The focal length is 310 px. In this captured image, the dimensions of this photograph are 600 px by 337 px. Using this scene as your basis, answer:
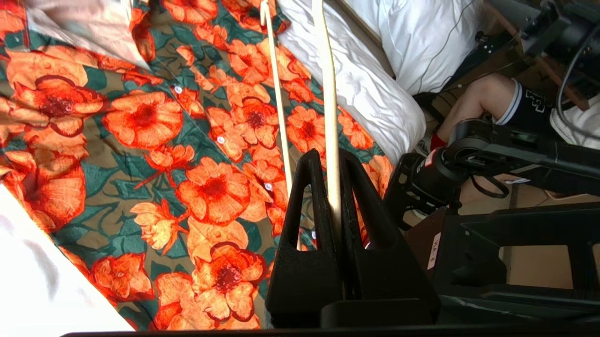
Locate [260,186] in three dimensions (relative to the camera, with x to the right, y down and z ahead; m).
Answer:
(-0.060, 0.021, 0.475)

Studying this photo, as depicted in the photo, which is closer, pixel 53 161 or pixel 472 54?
pixel 53 161

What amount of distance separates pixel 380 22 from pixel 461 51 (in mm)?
358

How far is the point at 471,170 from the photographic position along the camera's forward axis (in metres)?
0.55

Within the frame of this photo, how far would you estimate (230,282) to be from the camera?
0.40 m

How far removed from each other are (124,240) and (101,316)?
8.3 cm

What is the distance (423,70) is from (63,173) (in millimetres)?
1310

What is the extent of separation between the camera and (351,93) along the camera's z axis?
0.69 meters

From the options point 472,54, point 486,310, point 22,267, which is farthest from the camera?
point 472,54

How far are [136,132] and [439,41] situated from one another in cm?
123.1

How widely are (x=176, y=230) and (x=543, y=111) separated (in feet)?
4.98

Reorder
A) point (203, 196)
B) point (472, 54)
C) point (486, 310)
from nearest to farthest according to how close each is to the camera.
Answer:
1. point (486, 310)
2. point (203, 196)
3. point (472, 54)

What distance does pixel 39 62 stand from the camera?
0.39 m

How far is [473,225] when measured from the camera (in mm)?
274

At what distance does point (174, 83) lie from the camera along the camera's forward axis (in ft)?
1.56

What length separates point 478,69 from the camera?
4.229 ft

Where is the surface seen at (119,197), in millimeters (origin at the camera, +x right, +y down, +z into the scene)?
(-226, 31, 380)

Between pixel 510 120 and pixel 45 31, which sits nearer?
pixel 45 31

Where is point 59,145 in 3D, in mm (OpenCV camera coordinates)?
(-294, -33, 370)

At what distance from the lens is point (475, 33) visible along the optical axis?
1279 millimetres

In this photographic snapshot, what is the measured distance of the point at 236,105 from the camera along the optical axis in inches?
20.58

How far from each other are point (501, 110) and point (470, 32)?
0.36m
